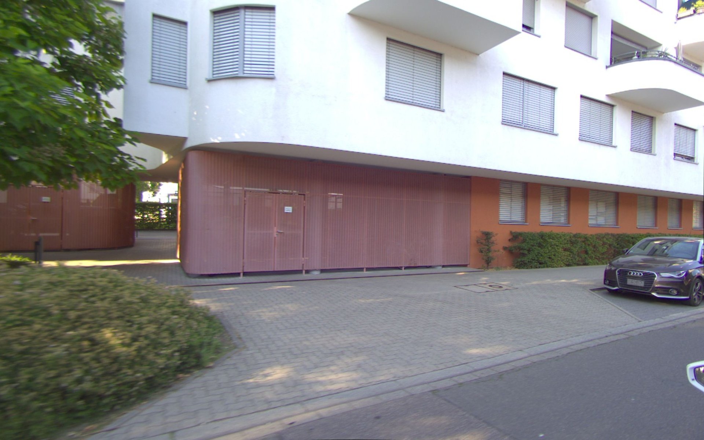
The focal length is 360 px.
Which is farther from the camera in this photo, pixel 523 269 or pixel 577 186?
pixel 577 186

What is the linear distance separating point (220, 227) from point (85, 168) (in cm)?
294

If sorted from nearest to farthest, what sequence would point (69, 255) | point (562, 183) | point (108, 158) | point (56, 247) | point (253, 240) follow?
point (108, 158) < point (253, 240) < point (69, 255) < point (56, 247) < point (562, 183)

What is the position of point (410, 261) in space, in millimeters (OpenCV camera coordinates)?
(1786, 1204, 11569)

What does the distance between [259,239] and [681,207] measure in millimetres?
23140

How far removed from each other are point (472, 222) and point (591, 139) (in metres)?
5.53

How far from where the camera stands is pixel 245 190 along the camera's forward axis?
915 centimetres

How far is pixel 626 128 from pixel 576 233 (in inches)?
182

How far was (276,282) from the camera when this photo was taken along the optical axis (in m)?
8.72

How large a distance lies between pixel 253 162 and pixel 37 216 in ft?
28.0

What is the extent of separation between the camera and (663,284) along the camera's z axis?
764cm

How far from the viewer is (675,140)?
16658 mm

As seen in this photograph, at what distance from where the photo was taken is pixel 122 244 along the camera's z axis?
45.6 feet

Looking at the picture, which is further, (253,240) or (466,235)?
(466,235)

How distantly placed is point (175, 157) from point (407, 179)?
697 cm

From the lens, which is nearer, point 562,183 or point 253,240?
point 253,240

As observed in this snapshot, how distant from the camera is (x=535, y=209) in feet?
46.9

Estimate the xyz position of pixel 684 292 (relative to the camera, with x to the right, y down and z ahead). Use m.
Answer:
(6.91, 1.41, 7.57)

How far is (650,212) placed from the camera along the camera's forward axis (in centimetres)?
1859

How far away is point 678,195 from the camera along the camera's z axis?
64.8 ft

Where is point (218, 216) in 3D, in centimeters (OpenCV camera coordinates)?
(-334, -13, 885)

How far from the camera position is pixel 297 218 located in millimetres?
9802

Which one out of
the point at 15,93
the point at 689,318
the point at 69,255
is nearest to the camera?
the point at 15,93
